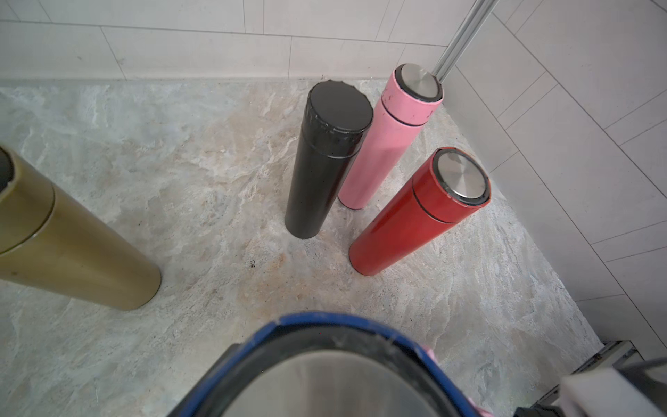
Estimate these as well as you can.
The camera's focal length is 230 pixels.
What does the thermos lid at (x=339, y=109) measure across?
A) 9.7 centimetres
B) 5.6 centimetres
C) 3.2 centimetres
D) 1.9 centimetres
B)
